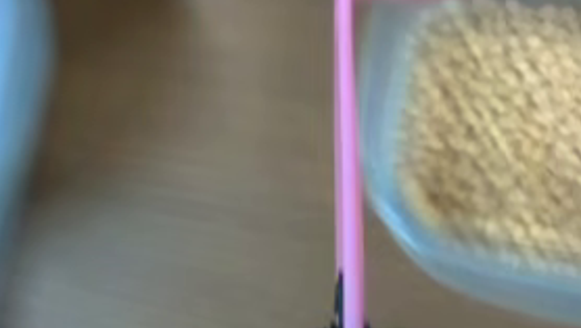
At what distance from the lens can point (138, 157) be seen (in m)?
0.31

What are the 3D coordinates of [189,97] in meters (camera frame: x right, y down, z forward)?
(-0.044, -0.030, 0.308)

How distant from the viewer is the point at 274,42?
0.997 ft

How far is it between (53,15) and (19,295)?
12.6 centimetres

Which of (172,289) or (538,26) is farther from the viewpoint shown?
(172,289)

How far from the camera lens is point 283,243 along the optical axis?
0.29 m

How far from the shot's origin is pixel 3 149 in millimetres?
311

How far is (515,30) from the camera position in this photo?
0.837ft

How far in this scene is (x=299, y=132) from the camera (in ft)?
0.98

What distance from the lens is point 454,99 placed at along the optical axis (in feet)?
0.84

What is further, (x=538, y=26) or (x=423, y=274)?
(x=423, y=274)

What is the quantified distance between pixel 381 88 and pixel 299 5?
0.222 feet

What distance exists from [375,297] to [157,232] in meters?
0.10

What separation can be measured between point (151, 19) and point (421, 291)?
0.17 metres

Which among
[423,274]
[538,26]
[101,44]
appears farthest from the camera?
[101,44]

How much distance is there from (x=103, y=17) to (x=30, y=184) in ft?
0.27

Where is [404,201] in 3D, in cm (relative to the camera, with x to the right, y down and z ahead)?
(4.2, 1.4, 24.8)

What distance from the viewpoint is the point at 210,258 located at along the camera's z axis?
0.30 m

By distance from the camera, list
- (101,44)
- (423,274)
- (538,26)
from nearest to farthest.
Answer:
(538,26) < (423,274) < (101,44)

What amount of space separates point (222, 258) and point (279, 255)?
0.080ft

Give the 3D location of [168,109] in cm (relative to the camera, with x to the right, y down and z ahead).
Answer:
(-5.3, -2.5, 30.9)

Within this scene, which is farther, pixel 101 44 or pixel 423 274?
pixel 101 44

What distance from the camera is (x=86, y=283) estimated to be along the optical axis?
1.009 ft
